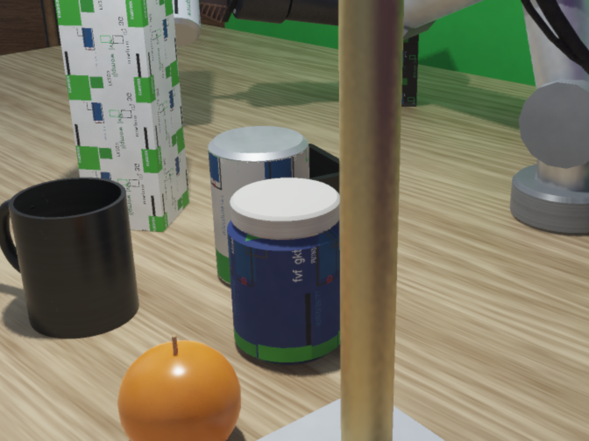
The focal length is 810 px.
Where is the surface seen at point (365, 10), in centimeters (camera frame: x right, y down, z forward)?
(2.8, -8.2, 31.7)

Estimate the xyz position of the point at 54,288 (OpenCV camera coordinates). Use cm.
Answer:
(-15.8, 4.5, 54.6)

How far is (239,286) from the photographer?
1.674 ft

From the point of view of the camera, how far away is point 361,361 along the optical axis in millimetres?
382

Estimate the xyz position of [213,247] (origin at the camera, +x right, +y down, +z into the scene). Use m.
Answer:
(-0.068, 0.023, 0.690)

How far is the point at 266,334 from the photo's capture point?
51.0 cm

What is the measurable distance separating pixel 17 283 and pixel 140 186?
131 mm

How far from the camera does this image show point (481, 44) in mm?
1303

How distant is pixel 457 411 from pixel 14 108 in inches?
32.84

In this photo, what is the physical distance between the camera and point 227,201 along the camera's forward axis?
589 mm

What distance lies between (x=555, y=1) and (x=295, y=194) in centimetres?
19.7

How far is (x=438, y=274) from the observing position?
63.2 cm

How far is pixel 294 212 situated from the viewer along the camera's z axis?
0.49 meters

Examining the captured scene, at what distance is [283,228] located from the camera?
18.96 inches

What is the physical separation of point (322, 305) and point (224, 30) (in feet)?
3.91

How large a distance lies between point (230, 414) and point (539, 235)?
37.2cm

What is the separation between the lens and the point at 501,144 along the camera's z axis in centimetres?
92.1

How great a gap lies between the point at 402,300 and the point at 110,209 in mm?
218
